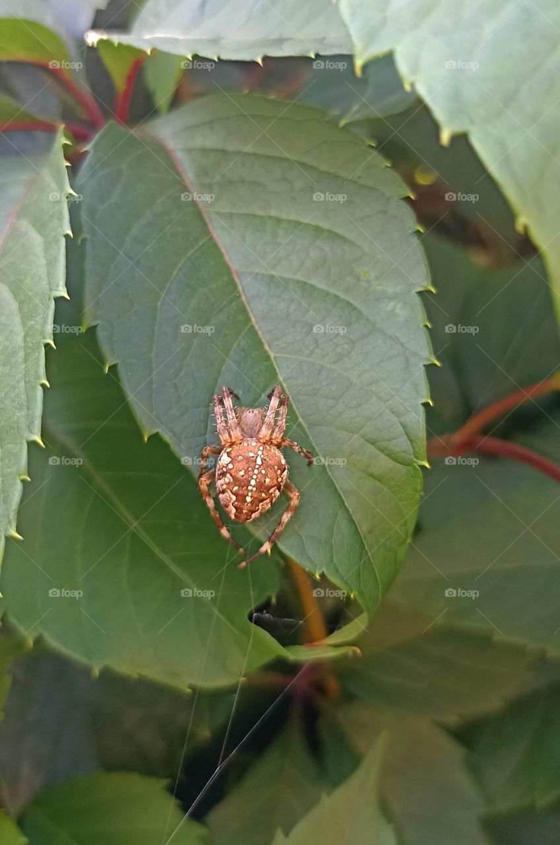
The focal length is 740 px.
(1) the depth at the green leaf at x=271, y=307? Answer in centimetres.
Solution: 8.5 centimetres.
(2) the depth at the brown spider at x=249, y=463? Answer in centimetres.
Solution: 10.1 centimetres.
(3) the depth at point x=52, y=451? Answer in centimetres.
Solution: 10.4 centimetres.
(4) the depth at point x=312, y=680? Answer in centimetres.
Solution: 11.9 centimetres.
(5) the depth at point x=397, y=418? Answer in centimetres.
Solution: 8.3 centimetres.
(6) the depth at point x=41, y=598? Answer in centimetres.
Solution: 10.3 centimetres.
